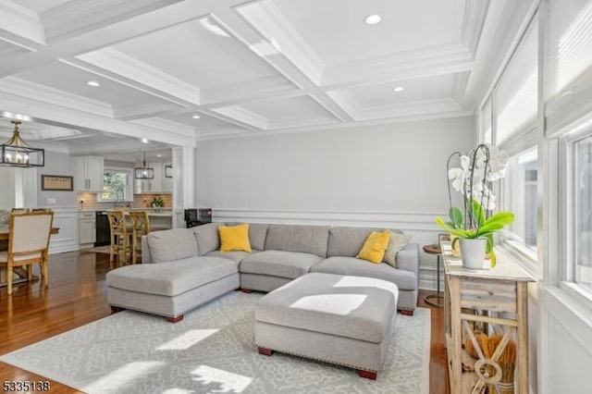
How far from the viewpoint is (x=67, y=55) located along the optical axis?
2.62 meters

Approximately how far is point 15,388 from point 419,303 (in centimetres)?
375

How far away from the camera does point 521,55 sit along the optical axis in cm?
218

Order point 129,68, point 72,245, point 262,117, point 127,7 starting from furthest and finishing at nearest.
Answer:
point 72,245
point 262,117
point 129,68
point 127,7

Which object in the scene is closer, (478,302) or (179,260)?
(478,302)

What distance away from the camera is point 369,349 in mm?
2266

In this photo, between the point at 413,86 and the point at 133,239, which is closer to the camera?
the point at 413,86

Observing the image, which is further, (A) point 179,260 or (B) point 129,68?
(A) point 179,260

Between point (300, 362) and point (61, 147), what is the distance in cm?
782

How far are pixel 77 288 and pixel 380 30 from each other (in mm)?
4915

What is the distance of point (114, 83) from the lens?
3609 millimetres

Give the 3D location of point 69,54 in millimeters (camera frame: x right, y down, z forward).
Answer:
(-1789, -1131, 2586)

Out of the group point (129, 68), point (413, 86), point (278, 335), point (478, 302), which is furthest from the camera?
point (413, 86)

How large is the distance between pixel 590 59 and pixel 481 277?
1.00m

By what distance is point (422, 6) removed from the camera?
7.34 feet

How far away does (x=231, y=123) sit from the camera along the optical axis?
206 inches

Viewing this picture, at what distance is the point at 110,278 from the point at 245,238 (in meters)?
1.86

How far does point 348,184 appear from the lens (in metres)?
5.03

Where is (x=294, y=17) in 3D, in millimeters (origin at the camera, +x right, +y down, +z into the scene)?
(-10, -1306, 2373)

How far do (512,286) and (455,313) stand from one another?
1.00 feet

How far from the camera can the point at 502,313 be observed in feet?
7.11

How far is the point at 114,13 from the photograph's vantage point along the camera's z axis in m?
2.08

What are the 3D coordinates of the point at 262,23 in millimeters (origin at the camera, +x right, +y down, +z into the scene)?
(-236, -1212, 2283)
